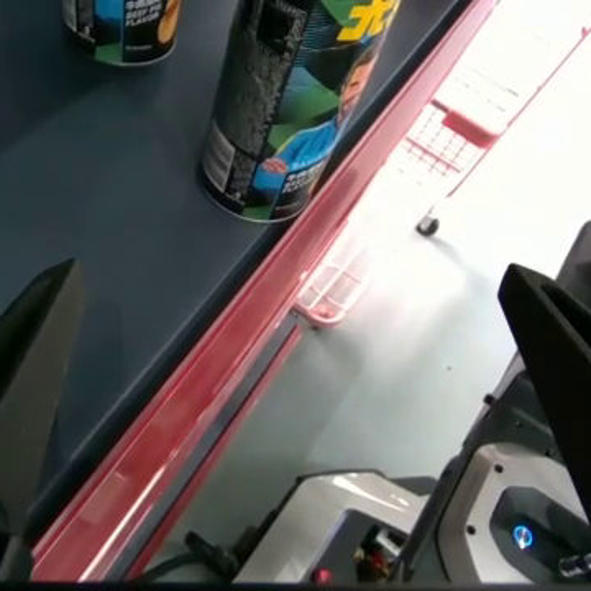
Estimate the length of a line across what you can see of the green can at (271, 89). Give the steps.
Real size ≈ 6.3 cm
Edges: (223, 70), (347, 120)
Size in pixels = √((347 - 223)² + (120 - 70)²) = 134 px
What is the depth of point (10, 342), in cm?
9.7
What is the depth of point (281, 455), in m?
1.18
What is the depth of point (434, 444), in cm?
127.2
